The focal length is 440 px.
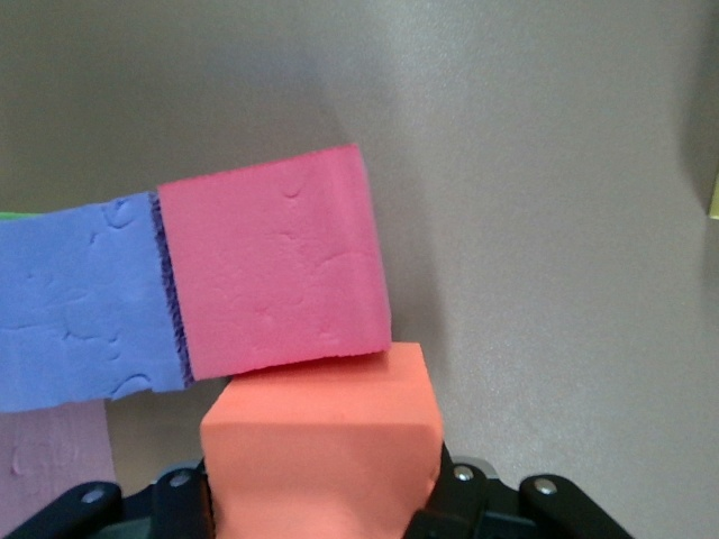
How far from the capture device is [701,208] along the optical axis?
6.81 inches

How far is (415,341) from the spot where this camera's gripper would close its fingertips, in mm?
49

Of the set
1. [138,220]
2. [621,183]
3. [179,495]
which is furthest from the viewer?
[621,183]

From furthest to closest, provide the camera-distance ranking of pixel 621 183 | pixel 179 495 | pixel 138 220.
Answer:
1. pixel 621 183
2. pixel 138 220
3. pixel 179 495

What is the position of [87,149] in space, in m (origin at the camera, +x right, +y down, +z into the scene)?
(-0.121, -0.053, 0.189)

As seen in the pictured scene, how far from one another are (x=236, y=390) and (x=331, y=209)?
5.8 cm

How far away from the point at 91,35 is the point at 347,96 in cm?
11.5

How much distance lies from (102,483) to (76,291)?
6.0 cm

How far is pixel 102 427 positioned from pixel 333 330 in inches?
5.33

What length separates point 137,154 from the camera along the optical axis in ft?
0.616

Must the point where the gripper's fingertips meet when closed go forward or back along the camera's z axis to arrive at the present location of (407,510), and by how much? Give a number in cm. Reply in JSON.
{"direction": "back", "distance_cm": 5.3}

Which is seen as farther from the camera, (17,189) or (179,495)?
(17,189)

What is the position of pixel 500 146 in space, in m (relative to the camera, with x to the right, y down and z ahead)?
(0.057, -0.051, 0.177)

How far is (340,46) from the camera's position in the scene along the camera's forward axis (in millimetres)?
179

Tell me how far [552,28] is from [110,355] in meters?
0.202

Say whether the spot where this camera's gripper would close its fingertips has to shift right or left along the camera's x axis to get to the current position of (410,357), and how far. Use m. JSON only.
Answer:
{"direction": "right", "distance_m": 0.028}

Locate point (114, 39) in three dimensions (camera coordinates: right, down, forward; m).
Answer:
(-0.107, -0.100, 0.186)

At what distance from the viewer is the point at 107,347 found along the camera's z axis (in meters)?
0.136

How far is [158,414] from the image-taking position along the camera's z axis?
0.637 ft

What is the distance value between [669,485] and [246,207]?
0.665 ft

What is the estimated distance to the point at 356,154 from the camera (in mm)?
123

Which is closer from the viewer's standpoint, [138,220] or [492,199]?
[138,220]

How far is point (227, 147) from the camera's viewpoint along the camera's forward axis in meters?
0.185

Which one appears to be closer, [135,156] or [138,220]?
[138,220]

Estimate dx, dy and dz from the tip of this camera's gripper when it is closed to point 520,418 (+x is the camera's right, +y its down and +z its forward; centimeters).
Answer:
(7.8, 0.3, 2.0)

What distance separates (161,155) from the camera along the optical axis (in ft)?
0.613

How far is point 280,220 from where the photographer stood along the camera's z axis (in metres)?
0.125
